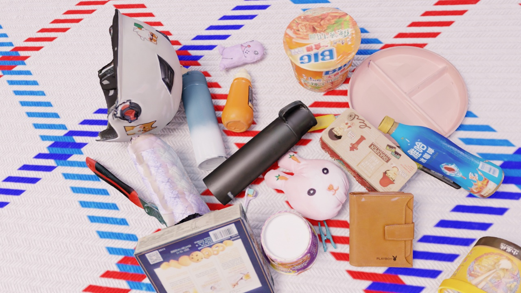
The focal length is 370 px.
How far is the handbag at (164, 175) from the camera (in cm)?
70.4
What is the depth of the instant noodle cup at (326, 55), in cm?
77.4
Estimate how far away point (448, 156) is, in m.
0.635
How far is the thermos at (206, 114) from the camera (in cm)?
78.6
